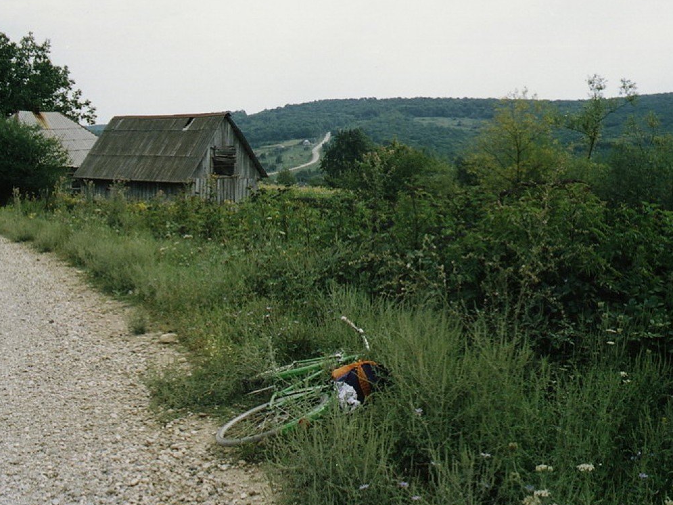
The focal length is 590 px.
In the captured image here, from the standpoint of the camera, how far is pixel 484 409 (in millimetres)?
3408

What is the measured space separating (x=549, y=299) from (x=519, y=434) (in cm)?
149

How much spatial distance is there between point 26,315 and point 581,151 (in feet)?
180

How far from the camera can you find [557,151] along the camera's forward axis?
47.8m

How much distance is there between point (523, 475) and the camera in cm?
306

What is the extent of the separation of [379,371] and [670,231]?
102 inches

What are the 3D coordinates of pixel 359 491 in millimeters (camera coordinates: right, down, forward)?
(115, 1206, 2957)

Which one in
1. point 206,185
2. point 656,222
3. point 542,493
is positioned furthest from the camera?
point 206,185

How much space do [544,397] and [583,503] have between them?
91 centimetres

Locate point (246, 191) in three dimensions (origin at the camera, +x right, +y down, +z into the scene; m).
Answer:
(-5.37, -3.61, 34.87)

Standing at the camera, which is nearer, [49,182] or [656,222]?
[656,222]

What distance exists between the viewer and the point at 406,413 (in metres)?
3.44

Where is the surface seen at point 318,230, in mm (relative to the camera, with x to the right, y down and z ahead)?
(-249, -298, 7939)

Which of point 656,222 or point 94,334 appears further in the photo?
point 94,334

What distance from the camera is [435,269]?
535cm

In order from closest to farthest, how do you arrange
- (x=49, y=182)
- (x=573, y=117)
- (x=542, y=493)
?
(x=542, y=493) → (x=49, y=182) → (x=573, y=117)

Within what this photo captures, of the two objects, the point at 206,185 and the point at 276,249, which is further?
the point at 206,185

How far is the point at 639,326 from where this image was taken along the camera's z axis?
412 centimetres

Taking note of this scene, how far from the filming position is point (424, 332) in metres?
4.42

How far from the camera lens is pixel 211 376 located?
191 inches

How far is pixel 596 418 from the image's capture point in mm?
3296

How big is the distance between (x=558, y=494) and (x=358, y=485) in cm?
96

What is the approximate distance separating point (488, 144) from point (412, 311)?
154ft
